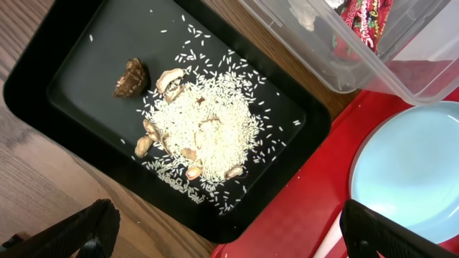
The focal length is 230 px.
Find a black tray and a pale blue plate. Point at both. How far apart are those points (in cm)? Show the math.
Black tray: at (59, 84), depth ≈ 24.6 cm
Pale blue plate: at (405, 175), depth ≈ 28.9 cm
Offset across the image ≈ 41.6 cm
Depth offset = 28.9 - 24.6 = 4.3 cm
Distance = √(offset across the image² + depth offset²) = √(41.6² + 4.3²) = 41.8 cm
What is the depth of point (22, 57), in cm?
20.3
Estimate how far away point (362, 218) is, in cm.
8.0
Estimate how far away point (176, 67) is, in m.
0.248
